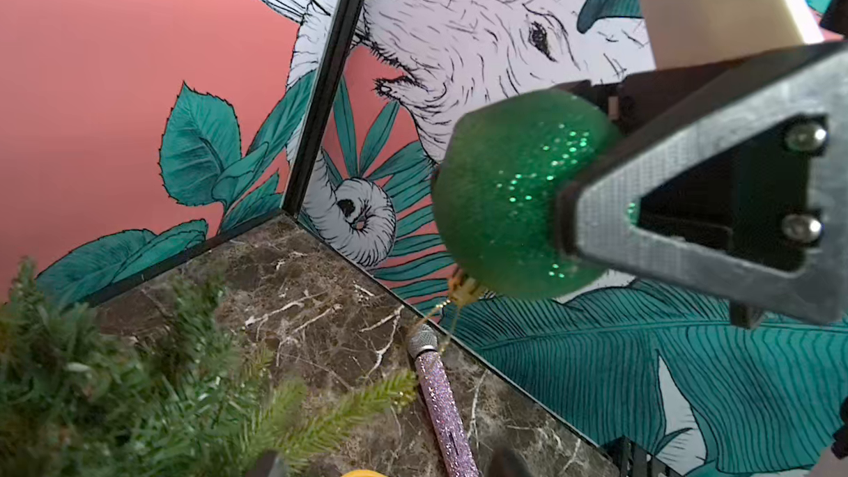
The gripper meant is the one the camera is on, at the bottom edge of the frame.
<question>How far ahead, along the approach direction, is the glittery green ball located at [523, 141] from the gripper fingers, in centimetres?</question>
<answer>4.6</answer>
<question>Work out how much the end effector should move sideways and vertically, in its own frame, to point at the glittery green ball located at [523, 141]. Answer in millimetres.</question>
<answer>right 34, then up 50</answer>
